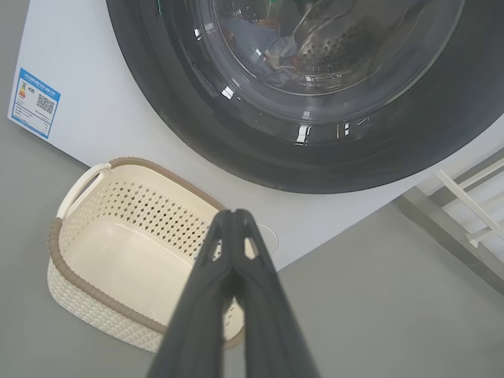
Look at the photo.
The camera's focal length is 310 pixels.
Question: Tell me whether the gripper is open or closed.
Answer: It looks closed.

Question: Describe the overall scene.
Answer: The view is tilted and shows the front of a white washing machine with a dark-rimmed round glass door. An empty cream basket with a brownish rim sits on the grey floor in front of it, and part of a white rack shows at the right edge. A dark gripper reaches in from the bottom of the picture.

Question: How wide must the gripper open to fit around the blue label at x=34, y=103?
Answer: Just about 7.6 cm.

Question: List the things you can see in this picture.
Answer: I can see a front-loading washing machine with a dark round door, a cream woven-style basket, a blue and white label, a white rack at the right and a dark gripper.

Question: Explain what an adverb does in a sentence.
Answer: An adverb modifies a verb, an adjective or another adverb, often telling how, when or where something happens.

